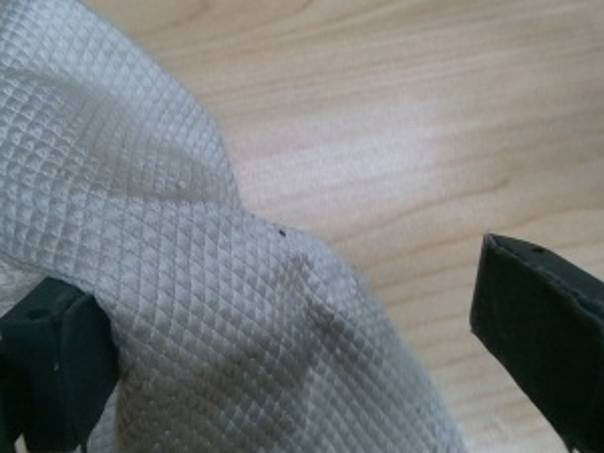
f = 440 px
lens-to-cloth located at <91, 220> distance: 7.7 cm
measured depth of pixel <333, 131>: 15.8 cm
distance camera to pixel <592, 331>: 6.8 cm
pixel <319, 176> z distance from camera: 15.2 cm
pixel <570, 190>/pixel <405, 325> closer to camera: pixel <405, 325>
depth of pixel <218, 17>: 16.3 cm
